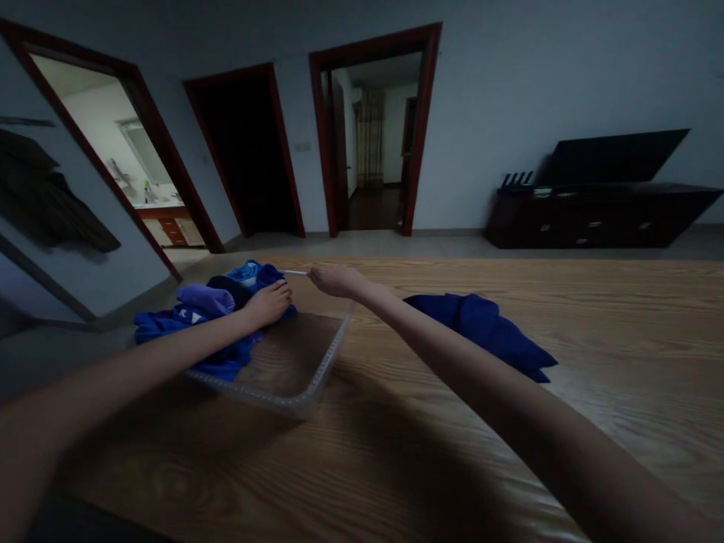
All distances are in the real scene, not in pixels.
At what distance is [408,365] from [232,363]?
0.304 m

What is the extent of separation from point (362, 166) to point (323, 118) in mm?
4378

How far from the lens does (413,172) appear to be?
2.305 metres

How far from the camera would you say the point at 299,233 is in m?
2.888

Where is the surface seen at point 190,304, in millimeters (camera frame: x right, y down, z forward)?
(-281, 73, 333)

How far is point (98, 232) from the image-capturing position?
116.7 centimetres

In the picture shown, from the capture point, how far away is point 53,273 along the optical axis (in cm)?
106.4

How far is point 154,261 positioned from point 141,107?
160.4cm

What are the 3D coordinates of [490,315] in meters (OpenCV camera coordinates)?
(0.218, 0.103, 0.467)

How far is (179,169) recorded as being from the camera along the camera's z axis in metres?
1.884

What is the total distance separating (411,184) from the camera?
2.405m

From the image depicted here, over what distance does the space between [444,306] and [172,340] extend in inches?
18.26

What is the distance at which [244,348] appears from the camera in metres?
0.399

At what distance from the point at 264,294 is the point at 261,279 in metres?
0.045

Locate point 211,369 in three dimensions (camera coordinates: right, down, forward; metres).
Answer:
(-0.230, 0.201, 0.316)

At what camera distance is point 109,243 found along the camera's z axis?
1257 millimetres

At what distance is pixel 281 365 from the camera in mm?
402
